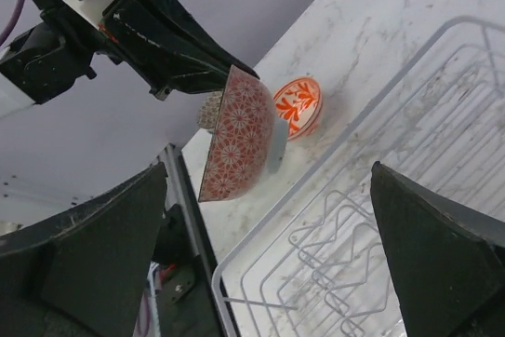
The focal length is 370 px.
Along the approach direction, how far must the gripper still advance to reach the dish rack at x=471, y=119 (inches)? Roughly is fine. Reply in plain English.
Answer:
Looks like 8 inches.
What's the horizontal offset of the dish rack from the tool tip in this view (inches)? Roughly is fine. Reply in plain English.
Answer:
It comes to 9 inches to the right.
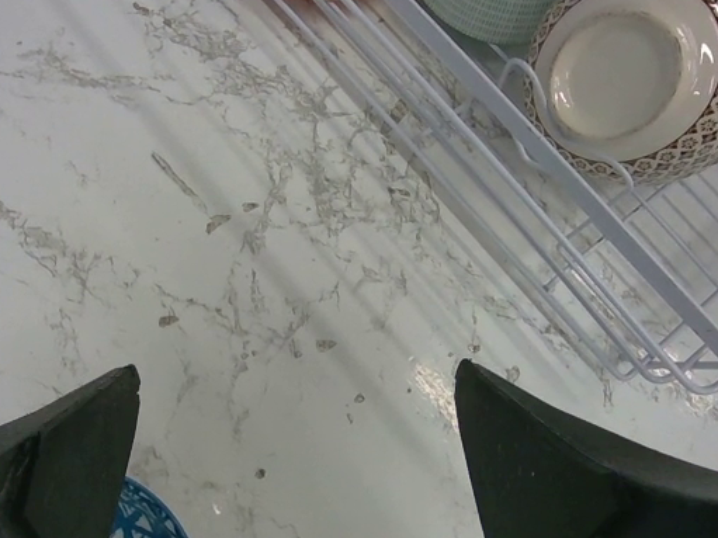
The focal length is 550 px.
Along the approach direction, how far must the gripper still advance to reach the pale green bowl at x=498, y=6 (inches)? Roughly is fine. Reply in plain English.
Answer:
Looks like 10 inches.
What's the horizontal offset of the pale green bowl from the tool tip in this view (inches)? Roughly is fine. Reply in plain English.
Answer:
It comes to 5 inches to the right.
